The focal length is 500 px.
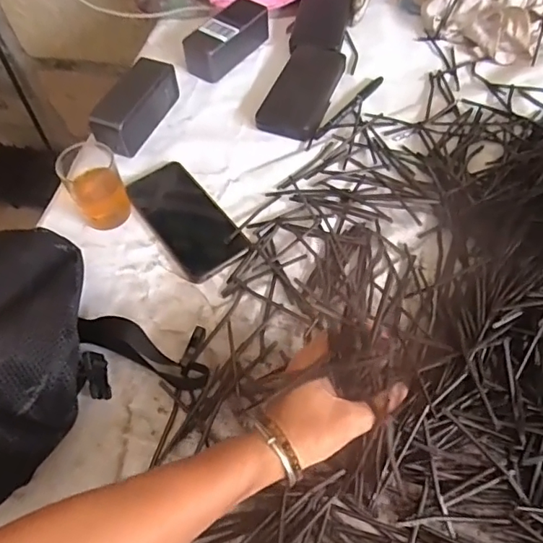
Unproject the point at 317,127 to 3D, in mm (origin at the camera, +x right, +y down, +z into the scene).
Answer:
(58, -183, 633)

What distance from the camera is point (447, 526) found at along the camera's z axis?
1.260ft

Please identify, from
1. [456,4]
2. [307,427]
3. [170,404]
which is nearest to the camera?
[307,427]

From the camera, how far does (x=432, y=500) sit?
0.394 m

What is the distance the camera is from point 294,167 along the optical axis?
23.75 inches

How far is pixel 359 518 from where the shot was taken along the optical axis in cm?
39.3

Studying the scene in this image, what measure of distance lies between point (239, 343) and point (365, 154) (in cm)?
28.8

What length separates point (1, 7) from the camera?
1.100 metres

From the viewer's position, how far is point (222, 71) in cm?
69.9

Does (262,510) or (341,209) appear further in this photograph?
(341,209)

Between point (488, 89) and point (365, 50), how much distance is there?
183mm

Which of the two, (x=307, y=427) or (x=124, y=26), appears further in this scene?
(x=124, y=26)

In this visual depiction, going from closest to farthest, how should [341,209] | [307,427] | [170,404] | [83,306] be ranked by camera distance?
[307,427], [170,404], [83,306], [341,209]

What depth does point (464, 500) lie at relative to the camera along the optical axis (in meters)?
0.395

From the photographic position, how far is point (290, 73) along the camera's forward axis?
669mm

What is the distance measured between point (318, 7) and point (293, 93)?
7.42 inches

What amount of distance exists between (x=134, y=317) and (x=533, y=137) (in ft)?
1.649

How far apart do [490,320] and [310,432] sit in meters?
0.216

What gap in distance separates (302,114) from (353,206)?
0.499ft

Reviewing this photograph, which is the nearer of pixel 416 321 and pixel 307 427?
pixel 307 427

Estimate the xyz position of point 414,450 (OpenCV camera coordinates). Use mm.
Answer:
(118, 148, 413)

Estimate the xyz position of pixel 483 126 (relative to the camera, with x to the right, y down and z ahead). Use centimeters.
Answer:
(25.7, -17.5, 60.5)

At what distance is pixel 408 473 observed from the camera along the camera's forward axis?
0.405 meters
